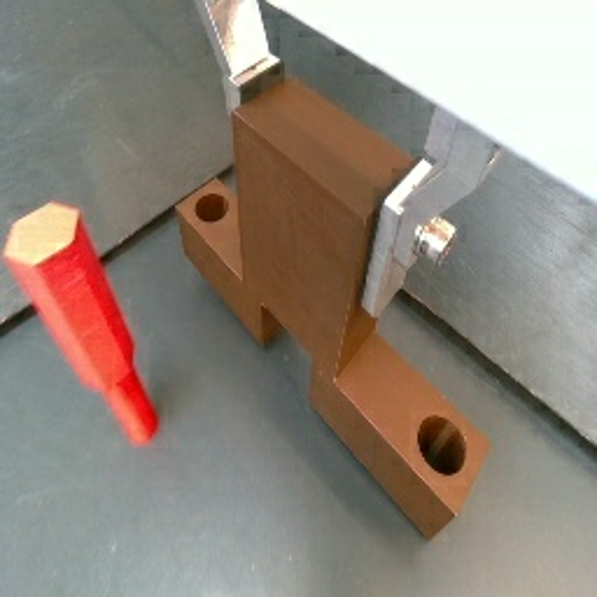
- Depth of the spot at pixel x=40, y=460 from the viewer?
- 0.180 m.
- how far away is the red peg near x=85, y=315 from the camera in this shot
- 0.126 m.
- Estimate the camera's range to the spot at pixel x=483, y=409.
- 0.193 m.
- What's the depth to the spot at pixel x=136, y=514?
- 0.168 m.
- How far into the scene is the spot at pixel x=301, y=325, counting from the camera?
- 0.169 m.
